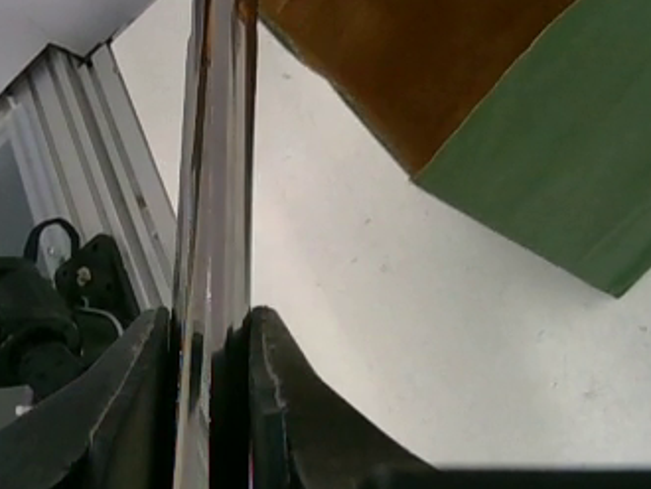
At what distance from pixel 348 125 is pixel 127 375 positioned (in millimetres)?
451

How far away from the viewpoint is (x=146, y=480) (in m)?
0.097

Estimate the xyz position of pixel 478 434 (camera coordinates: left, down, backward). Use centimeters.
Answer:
(-8.7, 10.9, -45.6)

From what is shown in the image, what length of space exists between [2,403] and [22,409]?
0.031 m

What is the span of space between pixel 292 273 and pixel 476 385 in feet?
0.489

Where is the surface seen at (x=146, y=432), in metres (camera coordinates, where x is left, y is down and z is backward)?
(0.023, 0.024, -0.097)

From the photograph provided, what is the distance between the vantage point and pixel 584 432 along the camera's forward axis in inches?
16.89

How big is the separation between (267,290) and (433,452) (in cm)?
16.0

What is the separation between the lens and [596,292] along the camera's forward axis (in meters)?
0.439

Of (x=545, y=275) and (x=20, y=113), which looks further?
(x=20, y=113)

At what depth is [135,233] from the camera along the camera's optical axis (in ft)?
2.072

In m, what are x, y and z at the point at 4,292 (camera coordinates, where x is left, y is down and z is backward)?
(0.213, 0.032, -0.494)

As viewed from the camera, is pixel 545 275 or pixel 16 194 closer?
pixel 545 275

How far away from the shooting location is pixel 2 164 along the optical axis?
734 millimetres

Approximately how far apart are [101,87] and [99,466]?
26.62 inches

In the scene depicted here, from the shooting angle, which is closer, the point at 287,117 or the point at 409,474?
the point at 409,474

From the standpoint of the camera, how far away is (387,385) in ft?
1.606

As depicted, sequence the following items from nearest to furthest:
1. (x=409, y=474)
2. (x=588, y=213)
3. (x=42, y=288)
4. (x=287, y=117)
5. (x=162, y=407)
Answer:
1. (x=409, y=474)
2. (x=162, y=407)
3. (x=588, y=213)
4. (x=42, y=288)
5. (x=287, y=117)

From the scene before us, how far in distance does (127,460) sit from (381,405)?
1.371 ft

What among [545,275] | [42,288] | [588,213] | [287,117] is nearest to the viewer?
[588,213]

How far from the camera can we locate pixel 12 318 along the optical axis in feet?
1.572

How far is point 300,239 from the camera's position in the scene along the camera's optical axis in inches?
21.34

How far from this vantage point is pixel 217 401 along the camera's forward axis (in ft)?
0.403
